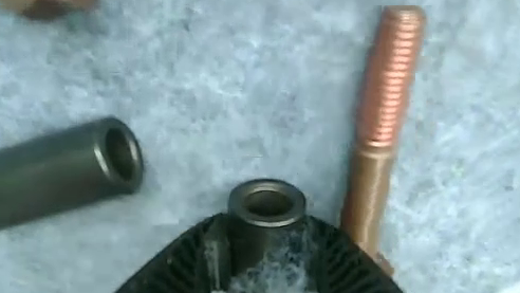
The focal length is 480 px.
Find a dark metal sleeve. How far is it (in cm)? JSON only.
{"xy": [84, 164], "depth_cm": 8.6}
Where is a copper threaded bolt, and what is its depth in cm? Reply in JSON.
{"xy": [389, 76], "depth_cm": 9.2}
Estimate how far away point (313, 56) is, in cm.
9.3
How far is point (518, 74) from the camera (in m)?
0.097
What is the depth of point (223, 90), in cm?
9.6
